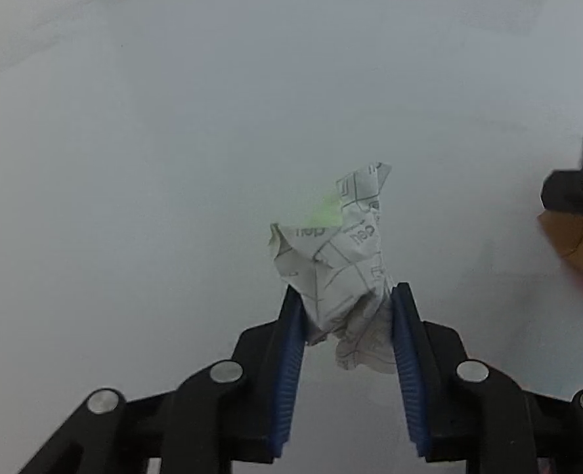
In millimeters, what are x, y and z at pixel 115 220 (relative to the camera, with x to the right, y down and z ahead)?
(-85, -7, 183)

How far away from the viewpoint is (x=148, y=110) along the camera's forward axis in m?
0.210

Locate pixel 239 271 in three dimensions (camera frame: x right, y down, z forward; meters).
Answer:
(-0.023, 0.015, 0.174)

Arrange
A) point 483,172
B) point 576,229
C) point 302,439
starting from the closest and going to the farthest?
point 302,439
point 576,229
point 483,172

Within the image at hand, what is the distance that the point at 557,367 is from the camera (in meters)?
0.152

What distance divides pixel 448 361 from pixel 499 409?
0.78 inches

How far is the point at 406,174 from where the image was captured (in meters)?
0.194

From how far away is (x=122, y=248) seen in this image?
0.582ft

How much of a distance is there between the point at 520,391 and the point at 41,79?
0.303 metres

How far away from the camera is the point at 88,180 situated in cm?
19.2

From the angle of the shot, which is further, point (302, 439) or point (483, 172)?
point (483, 172)

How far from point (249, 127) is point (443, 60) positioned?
13.5cm

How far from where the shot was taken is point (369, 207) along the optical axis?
11.8 centimetres

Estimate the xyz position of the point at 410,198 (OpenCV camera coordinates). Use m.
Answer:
(0.057, -0.018, 0.188)

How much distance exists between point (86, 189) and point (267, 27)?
0.152m

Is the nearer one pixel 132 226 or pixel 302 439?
pixel 302 439

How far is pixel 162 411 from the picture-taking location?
0.078 metres

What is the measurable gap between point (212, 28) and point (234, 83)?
58 mm

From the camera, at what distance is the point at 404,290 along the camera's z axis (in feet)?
0.375

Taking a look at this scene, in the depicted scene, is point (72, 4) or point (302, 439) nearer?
point (302, 439)

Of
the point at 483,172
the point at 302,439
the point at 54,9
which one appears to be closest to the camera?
the point at 302,439

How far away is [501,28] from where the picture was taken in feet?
0.819

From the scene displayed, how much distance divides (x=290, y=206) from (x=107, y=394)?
0.418 feet
